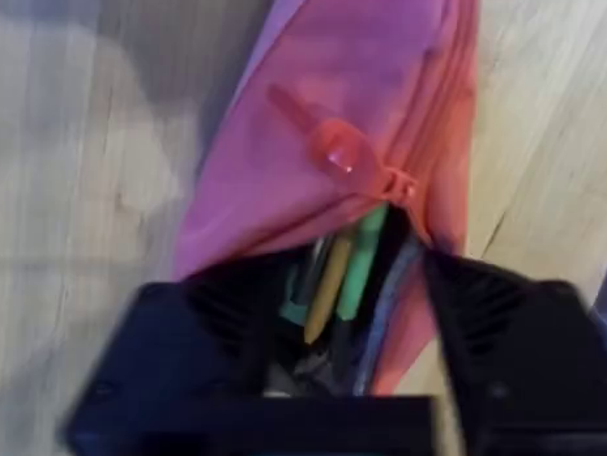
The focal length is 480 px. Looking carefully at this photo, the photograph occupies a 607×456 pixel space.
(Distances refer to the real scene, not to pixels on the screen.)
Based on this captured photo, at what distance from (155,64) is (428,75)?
0.382 feet

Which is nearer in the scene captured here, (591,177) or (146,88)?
(146,88)

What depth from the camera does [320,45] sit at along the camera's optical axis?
0.180 meters

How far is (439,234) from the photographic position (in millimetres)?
182

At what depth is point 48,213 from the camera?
9.20 inches

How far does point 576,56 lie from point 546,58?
19 mm

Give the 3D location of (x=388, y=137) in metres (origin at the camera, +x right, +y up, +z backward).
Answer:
(0.031, 0.033, -0.171)

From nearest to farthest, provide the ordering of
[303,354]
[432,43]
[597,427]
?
1. [597,427]
2. [432,43]
3. [303,354]

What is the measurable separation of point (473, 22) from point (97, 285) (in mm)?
215

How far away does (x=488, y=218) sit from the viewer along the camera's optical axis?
28.1cm

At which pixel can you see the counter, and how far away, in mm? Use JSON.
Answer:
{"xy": [48, 188], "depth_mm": 228}

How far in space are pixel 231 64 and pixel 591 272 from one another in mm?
278

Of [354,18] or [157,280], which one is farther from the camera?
[157,280]

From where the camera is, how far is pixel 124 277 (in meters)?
0.256

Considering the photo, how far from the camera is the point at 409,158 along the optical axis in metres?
0.173

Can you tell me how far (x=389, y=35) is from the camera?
0.172 metres

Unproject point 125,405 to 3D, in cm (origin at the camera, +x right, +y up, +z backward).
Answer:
(-3.9, -4.0, -11.2)

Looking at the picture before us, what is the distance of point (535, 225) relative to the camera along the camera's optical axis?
11.43 inches
